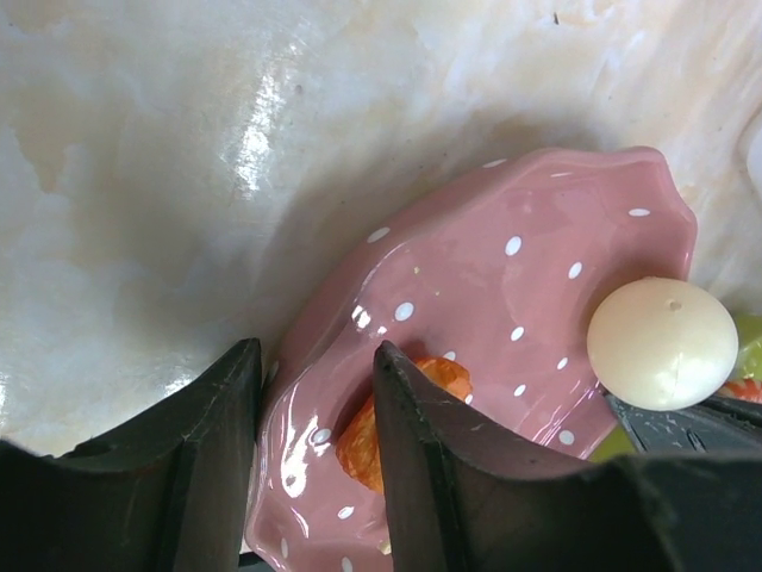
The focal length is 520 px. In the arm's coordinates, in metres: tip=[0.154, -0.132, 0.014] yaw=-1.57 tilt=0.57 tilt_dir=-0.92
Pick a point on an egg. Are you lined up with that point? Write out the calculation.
Egg: pixel (662, 334)
Going straight down, the gripper lands at: (312, 352)
Error right in the image ≈ 0.128 m
Error up in the image ≈ -0.016 m (measured parallel to the ground, though from here the point appears above the landing spot)
Image right, in the arm's axes = (cos(yaw), sin(yaw)) = (cos(-1.57), sin(-1.57)) = (0.001, -1.000)
Image up, in the arm's axes = (-sin(yaw), cos(yaw)) = (1.000, 0.001)
Move = error right · image right + error up · image up = 0.128 · (0.001, -1.000) + (-0.016) · (1.000, 0.001) = (-0.016, -0.128) m
Target = tip + move = (0.154, -0.132) + (-0.016, -0.128) = (0.138, -0.260) m
Distance to move = √((-0.016)² + (-0.128)²) = 0.129 m
Lined up (within 0.02 m)? 0.129 ≥ 0.02, so no
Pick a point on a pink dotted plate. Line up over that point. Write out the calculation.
Pink dotted plate: pixel (473, 283)
Going straight down, the gripper lands at: (312, 352)
Error right in the image ≈ 0.059 m
Error up in the image ≈ 0.008 m
Image right, in the arm's axes = (cos(yaw), sin(yaw)) = (cos(-1.57), sin(-1.57)) = (0.001, -1.000)
Image up, in the arm's axes = (-sin(yaw), cos(yaw)) = (1.000, 0.001)
Move = error right · image right + error up · image up = 0.059 · (0.001, -1.000) + 0.008 · (1.000, 0.001) = (0.008, -0.059) m
Target = tip + move = (0.154, -0.132) + (0.008, -0.059) = (0.162, -0.191) m
Distance to move = √(0.008² + (-0.059)²) = 0.060 m
Lined up before the move (within 0.02 m)? 0.060 ≥ 0.02, so no
